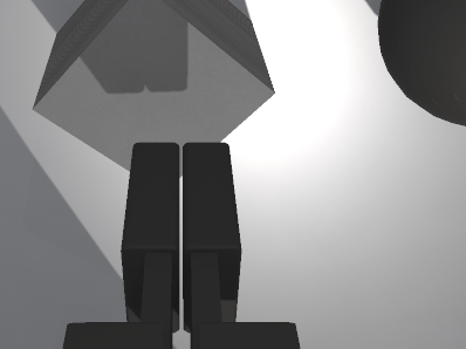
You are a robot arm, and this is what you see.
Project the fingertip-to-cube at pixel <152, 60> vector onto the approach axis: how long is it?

approximately 0.031 m

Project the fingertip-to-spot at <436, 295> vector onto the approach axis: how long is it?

approximately 0.084 m

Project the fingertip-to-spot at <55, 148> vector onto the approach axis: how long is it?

approximately 0.077 m

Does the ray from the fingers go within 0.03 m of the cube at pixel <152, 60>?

yes

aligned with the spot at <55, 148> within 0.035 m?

no

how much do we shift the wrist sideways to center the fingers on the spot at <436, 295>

right: 0.126 m

